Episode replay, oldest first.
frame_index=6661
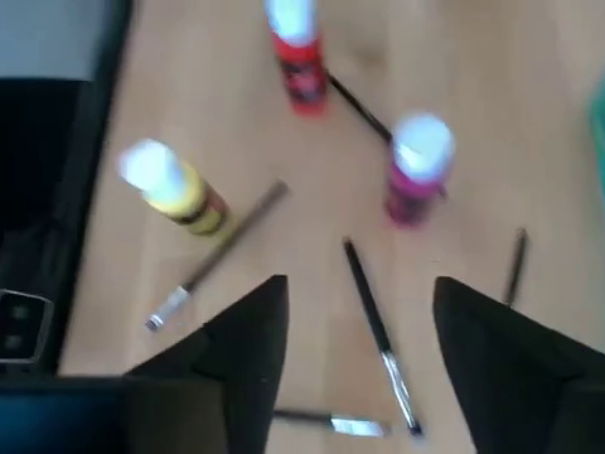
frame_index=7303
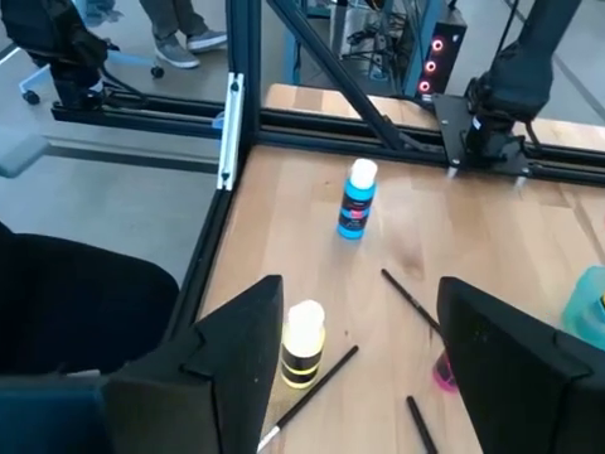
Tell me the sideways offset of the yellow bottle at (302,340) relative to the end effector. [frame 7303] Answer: That's 3.0 centimetres left.
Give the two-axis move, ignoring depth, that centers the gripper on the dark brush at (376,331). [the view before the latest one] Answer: I'd say 2.2 centimetres right and 10.5 centimetres down.
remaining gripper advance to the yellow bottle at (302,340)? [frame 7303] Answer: Roughly 16.2 centimetres.
